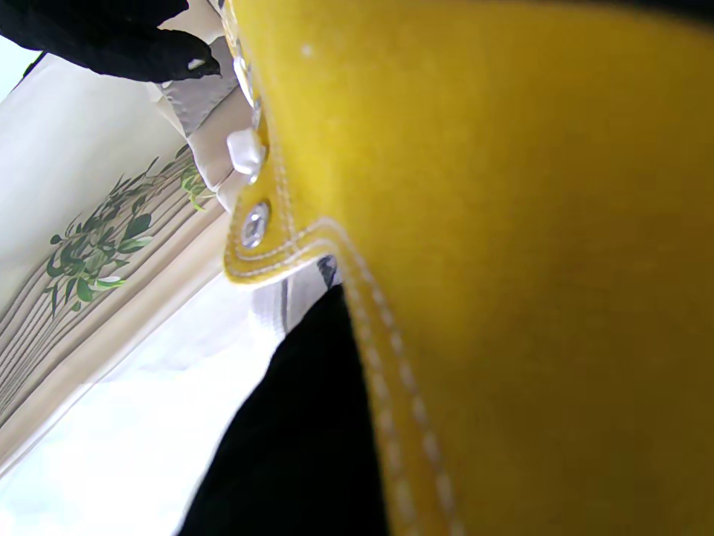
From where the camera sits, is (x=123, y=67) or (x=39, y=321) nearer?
(x=123, y=67)

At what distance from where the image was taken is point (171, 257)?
0.681 m

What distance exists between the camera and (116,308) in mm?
708

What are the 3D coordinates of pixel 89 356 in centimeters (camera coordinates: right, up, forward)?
(-43.0, -14.4, 70.3)

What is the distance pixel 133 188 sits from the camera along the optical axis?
81.8 centimetres

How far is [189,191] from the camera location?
2.363 feet

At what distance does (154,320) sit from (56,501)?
0.322 meters

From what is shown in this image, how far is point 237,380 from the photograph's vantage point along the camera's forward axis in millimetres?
585

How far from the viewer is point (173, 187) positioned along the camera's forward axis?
0.746 m

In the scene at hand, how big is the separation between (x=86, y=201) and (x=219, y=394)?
559mm

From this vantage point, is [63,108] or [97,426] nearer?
[97,426]

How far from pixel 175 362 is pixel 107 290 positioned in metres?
0.215

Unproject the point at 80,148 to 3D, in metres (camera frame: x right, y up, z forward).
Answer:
(-0.591, 0.257, 0.942)

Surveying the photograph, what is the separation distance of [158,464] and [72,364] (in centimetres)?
24.9

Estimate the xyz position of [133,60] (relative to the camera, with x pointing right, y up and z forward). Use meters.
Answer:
(-0.133, 0.124, 0.259)

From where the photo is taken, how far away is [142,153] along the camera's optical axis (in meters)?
0.880

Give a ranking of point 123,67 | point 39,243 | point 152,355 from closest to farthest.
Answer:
point 123,67 < point 152,355 < point 39,243

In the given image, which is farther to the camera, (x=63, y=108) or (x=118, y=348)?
(x=63, y=108)

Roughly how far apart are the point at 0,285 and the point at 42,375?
276 mm

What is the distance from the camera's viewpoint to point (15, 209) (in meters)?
0.951

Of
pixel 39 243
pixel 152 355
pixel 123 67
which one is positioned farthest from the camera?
pixel 39 243

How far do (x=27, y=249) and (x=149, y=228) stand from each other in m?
0.361

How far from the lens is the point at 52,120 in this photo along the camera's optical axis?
3.268 feet
